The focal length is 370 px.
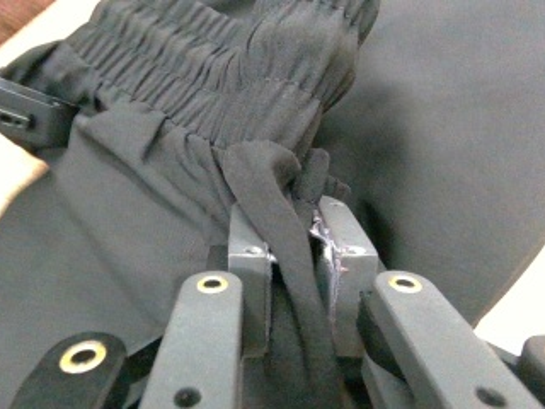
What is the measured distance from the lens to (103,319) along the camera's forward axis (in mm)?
170

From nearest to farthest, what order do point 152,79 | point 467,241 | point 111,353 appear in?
point 111,353
point 467,241
point 152,79

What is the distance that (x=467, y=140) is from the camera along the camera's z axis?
15.6 centimetres

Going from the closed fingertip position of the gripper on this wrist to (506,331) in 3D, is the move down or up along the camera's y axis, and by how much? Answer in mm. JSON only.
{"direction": "down", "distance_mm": 26}

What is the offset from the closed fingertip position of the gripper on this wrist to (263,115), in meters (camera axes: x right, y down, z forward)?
(-0.007, -0.037, 0.013)

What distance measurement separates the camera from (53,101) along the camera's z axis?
174 millimetres

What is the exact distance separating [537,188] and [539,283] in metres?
0.034

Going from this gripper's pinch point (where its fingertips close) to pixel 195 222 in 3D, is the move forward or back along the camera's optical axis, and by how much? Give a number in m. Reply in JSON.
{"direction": "forward", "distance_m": 0.042}

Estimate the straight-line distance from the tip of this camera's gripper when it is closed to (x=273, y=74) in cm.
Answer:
5.4

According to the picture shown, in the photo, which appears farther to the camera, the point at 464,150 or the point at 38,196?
the point at 38,196

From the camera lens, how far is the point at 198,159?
0.485ft

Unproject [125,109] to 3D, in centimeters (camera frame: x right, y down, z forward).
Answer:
(-6.7, -4.3, 16.6)

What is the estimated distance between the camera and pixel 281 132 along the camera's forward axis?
118 mm

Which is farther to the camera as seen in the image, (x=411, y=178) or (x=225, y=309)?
(x=411, y=178)

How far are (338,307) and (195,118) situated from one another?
0.109 metres

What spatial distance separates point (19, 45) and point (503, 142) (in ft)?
1.148

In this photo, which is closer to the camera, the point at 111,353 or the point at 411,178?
the point at 111,353

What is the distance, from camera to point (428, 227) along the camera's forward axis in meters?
0.133

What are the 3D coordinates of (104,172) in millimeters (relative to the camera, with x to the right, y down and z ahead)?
(-81, -15, 174)

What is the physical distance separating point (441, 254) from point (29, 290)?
0.647 feet

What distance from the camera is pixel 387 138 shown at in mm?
173

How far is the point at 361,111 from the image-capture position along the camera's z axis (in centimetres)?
18.7

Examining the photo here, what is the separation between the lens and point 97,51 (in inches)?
7.15

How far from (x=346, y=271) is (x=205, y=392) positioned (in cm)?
4.3

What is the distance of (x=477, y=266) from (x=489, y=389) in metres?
0.077

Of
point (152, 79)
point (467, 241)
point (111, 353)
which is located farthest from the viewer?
point (152, 79)

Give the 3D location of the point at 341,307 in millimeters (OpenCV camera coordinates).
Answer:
(15, 22, 81)
